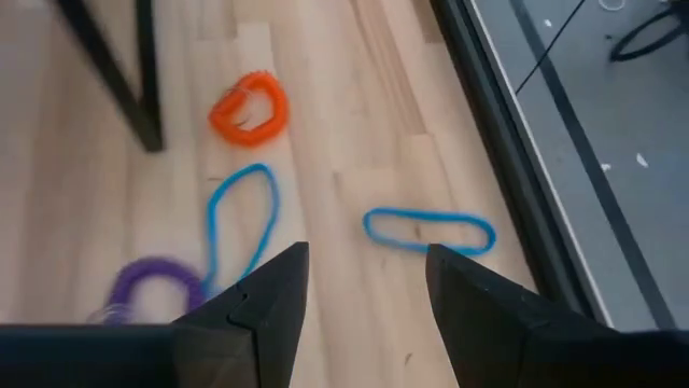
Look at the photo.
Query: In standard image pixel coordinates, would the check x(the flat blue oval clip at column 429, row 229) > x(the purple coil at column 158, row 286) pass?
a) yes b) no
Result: a
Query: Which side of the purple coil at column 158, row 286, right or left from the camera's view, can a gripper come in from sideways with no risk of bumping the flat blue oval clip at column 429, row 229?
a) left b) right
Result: a
